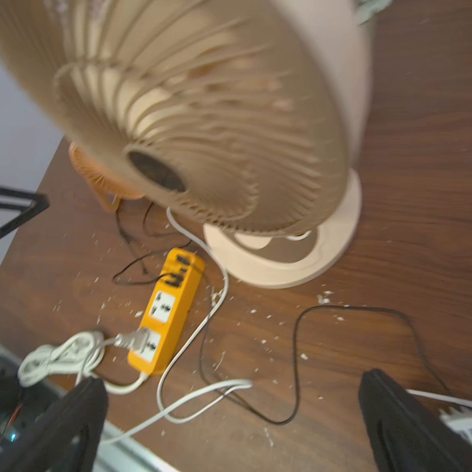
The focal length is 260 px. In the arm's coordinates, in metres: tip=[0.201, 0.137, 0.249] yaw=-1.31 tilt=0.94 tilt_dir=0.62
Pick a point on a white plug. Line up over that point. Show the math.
White plug: at (134, 340)
Where the gripper would land: (314, 368)
Offset right in the image ~ -0.216 m
Offset up in the image ~ 0.028 m
Image right, in the arm's axes = (cos(yaw), sin(yaw)) = (cos(-1.31), sin(-1.31)) = (0.258, -0.966)
Image up, in the arm's axes = (-sin(yaw), cos(yaw)) = (0.966, 0.258)
Move = offset right * image right + offset up * image up = -0.216 * (0.258, -0.966) + 0.028 * (0.966, 0.258) = (-0.029, 0.216) m
New position = tip + move = (0.201, 0.137) + (-0.029, 0.216) = (0.172, 0.353) m
Length of the move = sqrt((-0.029)**2 + 0.216**2) = 0.218 m
Lined up before the move (within 0.02 m)? 0.218 >= 0.02, so no
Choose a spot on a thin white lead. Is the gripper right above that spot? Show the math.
Thin white lead: at (236, 384)
Where the gripper would land: (314, 368)
Offset right in the image ~ -0.092 m
Offset up in the image ~ -0.018 m
Image right, in the arm's axes = (cos(yaw), sin(yaw)) = (cos(-1.31), sin(-1.31)) = (0.258, -0.966)
Image up, in the arm's axes = (-sin(yaw), cos(yaw)) = (0.966, 0.258)
Move = offset right * image right + offset up * image up = -0.092 * (0.258, -0.966) + (-0.018) * (0.966, 0.258) = (-0.041, 0.084) m
New position = tip + move = (0.201, 0.137) + (-0.041, 0.084) = (0.160, 0.221) m
Length of the move = sqrt((-0.041)**2 + 0.084**2) = 0.093 m
Lined up (within 0.02 m)? 0.093 >= 0.02, so no
